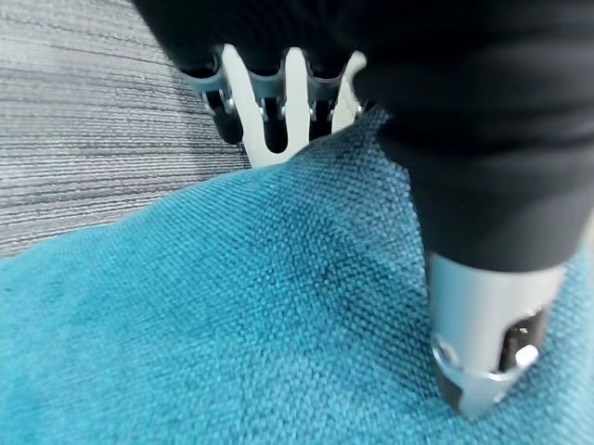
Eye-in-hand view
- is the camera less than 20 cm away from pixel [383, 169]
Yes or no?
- Yes
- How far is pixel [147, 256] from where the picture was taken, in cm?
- ~12.6 cm
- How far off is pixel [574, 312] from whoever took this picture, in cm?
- ~7.7 cm
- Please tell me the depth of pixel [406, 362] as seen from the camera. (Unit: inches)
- ~3.4 in
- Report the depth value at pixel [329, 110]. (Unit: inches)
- ~6.4 in
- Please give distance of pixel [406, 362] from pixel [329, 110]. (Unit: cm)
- ~13.4 cm
